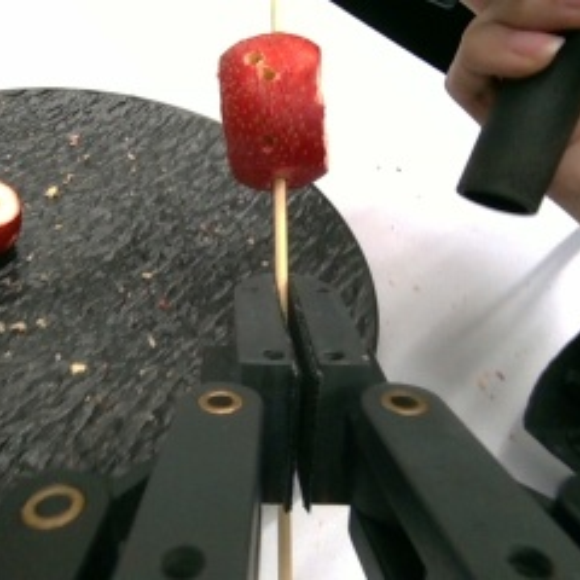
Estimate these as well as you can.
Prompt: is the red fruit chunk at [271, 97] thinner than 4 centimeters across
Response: Yes.

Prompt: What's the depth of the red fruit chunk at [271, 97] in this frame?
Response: 9.5 centimeters.

